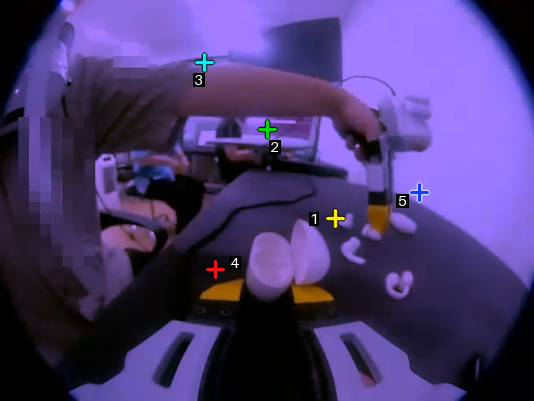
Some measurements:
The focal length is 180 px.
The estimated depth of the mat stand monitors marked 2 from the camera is 79.7 centimetres.
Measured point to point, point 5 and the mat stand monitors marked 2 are 74.1 centimetres apart.
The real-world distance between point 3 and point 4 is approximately 331.2 centimetres.
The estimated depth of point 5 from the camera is 51.5 centimetres.
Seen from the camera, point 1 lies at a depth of 27.3 centimetres.
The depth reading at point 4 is 13.6 centimetres.
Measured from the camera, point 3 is 216.4 centimetres away.
